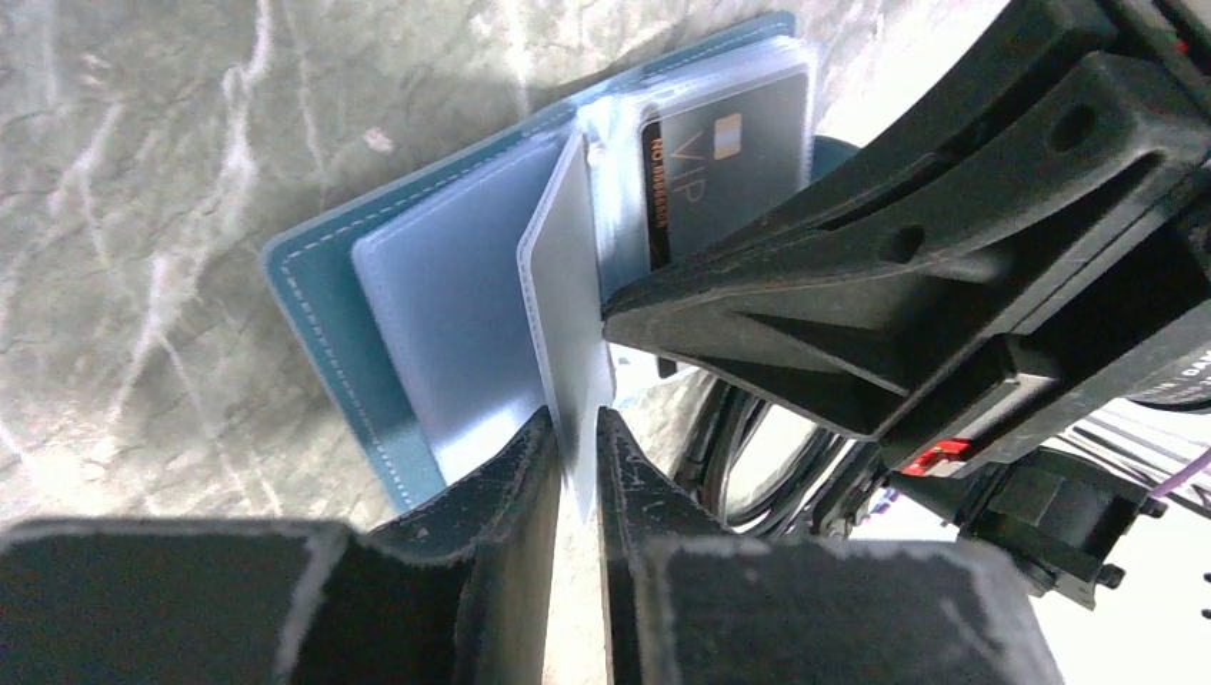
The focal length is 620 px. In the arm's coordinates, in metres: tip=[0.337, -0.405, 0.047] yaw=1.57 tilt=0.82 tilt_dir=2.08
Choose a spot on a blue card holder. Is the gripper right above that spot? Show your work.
Blue card holder: at (322, 296)
Spot straight below the gripper: (578, 418)
Error right in the image ≈ -0.044 m
Error up in the image ≈ 0.037 m
Image right, in the arm's axes = (cos(yaw), sin(yaw)) = (cos(1.57), sin(1.57)) = (0.001, 1.000)
Image up, in the arm's axes = (-sin(yaw), cos(yaw)) = (-1.000, 0.001)
Move = error right * image right + error up * image up = -0.044 * (0.001, 1.000) + 0.037 * (-1.000, 0.001) = (-0.037, -0.044) m
Goal = tip + move = (0.337, -0.405) + (-0.037, -0.044) = (0.300, -0.449) m
Length of the move = sqrt((-0.037)^2 + (-0.044)^2) = 0.057 m
Lined up (within 0.02 m)? 0.057 >= 0.02, so no
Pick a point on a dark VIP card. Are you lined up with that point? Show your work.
Dark VIP card: at (720, 149)
Spot straight below the gripper: (578, 418)
Error right in the image ≈ 0.058 m
Error up in the image ≈ 0.054 m
Image right, in the arm's axes = (cos(yaw), sin(yaw)) = (cos(1.57), sin(1.57)) = (0.001, 1.000)
Image up, in the arm's axes = (-sin(yaw), cos(yaw)) = (-1.000, 0.001)
Move = error right * image right + error up * image up = 0.058 * (0.001, 1.000) + 0.054 * (-1.000, 0.001) = (-0.054, 0.058) m
Goal = tip + move = (0.337, -0.405) + (-0.054, 0.058) = (0.283, -0.347) m
Length of the move = sqrt((-0.054)^2 + 0.058^2) = 0.079 m
Lined up (within 0.02 m)? 0.079 >= 0.02, so no
